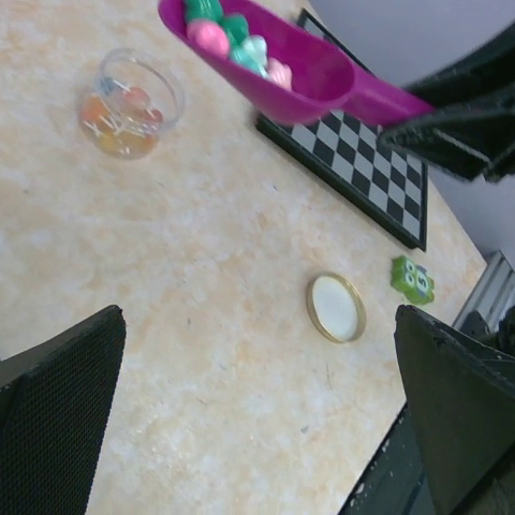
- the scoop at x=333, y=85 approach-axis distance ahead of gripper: 19 cm
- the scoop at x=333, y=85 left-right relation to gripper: Right
